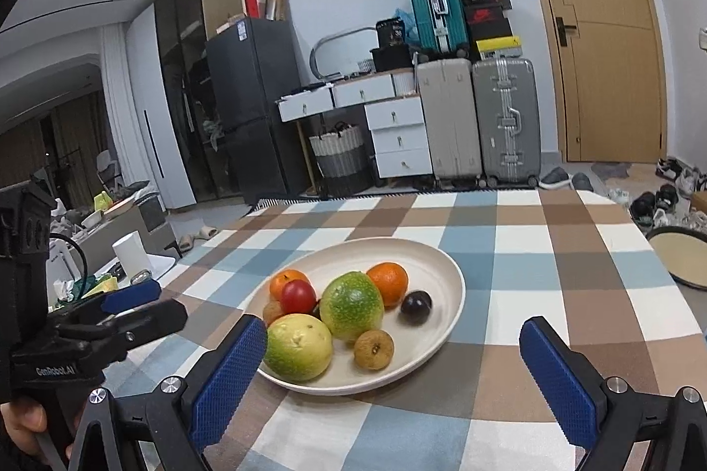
In camera terms, the target is the brownish fruit at pixel column 375, row 346: what left/right, up/down and forward/back move should the cream plate at pixel column 433, row 271 make to get there?
56 mm left, 44 mm down, 104 mm back

Is the brownish fruit at pixel column 375, row 346 narrower than 60 mm or not? Yes or no?
yes

From the brownish fruit at pixel column 375, row 346, in which camera directions and by how much does the dark fruit at pixel column 417, row 305 lie? Left/right, up/down, forward/back please.
34 mm right, 22 mm up, 43 mm forward

is the dark fruit at pixel column 417, row 305 less than 15 mm across
Yes or no?
no

